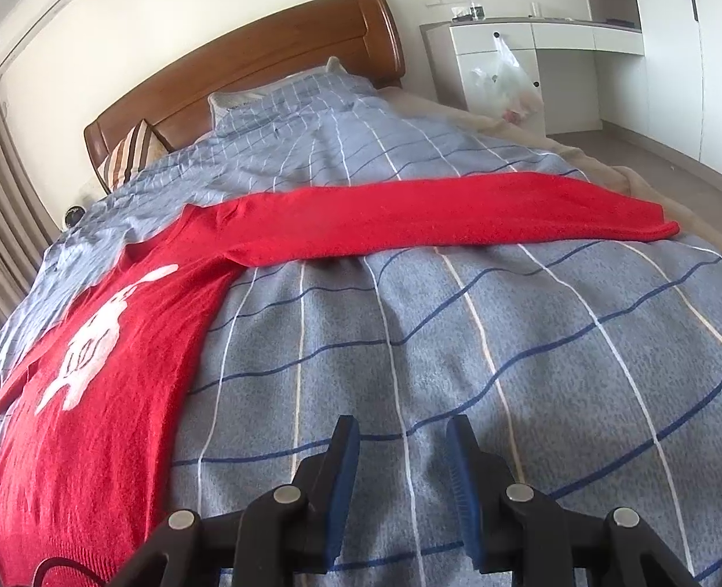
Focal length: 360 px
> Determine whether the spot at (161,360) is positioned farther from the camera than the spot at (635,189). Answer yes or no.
No
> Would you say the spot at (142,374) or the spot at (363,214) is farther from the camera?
The spot at (363,214)
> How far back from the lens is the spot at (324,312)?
199 millimetres
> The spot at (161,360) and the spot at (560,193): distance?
297 millimetres
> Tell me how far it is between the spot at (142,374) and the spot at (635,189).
449 millimetres
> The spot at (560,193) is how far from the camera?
218 millimetres
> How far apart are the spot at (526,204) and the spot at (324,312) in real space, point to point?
149 millimetres
